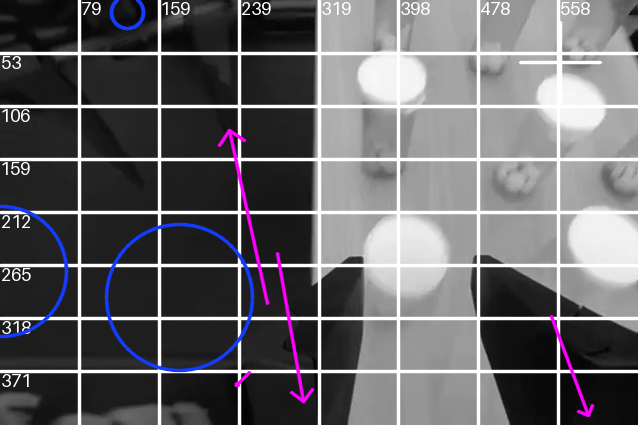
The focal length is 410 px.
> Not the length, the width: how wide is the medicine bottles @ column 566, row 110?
0.9 in
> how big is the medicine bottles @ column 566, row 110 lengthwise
2.5 in
